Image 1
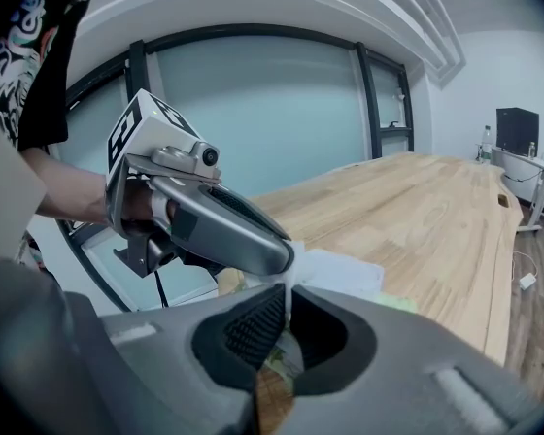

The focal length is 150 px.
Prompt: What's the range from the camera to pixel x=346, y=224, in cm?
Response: 28.4

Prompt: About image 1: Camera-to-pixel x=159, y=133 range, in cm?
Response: 8.8

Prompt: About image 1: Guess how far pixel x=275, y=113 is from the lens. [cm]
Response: 86.9

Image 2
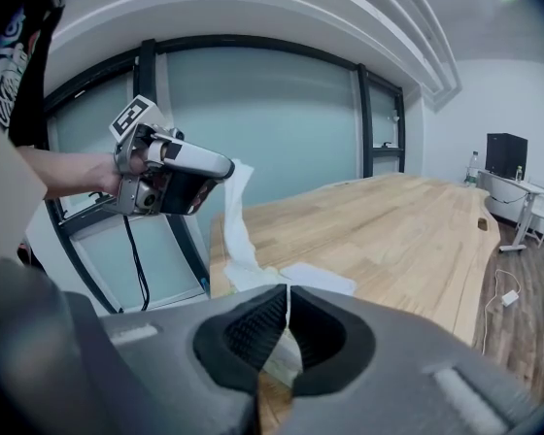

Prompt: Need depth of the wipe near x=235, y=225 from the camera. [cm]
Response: 18.6

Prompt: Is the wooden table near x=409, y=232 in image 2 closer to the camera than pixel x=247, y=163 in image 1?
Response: yes

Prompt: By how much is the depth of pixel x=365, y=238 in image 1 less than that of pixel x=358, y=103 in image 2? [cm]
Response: 85.2

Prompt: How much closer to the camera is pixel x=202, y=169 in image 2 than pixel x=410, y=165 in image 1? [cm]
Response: 37.5

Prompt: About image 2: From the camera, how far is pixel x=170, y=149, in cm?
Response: 14.0

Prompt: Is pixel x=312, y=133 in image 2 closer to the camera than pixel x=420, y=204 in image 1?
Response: no

